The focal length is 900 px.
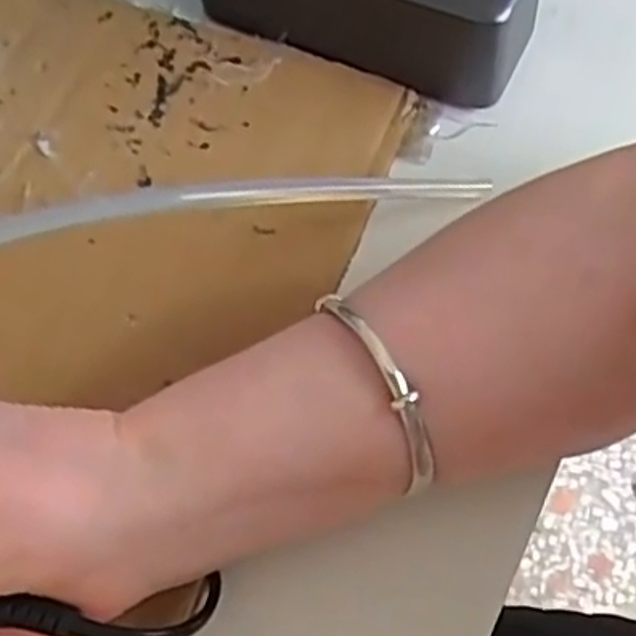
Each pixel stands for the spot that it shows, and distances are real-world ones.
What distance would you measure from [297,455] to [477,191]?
140 millimetres

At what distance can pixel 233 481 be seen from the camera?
232mm

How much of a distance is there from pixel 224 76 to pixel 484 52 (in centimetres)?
10.3

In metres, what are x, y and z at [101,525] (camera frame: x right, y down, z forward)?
(-0.052, 0.051, 0.223)

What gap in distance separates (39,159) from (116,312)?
77 millimetres

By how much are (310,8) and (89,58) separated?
94 millimetres

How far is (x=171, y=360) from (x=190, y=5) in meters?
0.158

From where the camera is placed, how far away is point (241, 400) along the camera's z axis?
23.4 centimetres

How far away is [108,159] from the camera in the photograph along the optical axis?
1.149 feet

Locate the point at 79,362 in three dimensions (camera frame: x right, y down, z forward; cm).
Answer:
(-8.0, 1.5, 31.4)

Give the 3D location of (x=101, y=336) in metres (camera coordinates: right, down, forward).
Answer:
(-0.073, 0.007, 0.315)

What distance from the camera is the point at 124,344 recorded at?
31.7 cm

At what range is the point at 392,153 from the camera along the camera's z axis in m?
0.347

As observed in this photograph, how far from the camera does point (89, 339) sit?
31.5cm

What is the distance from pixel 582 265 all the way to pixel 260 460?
0.102 metres

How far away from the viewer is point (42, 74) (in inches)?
14.71

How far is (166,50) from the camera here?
0.373m

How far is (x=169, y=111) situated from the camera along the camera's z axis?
0.357 m
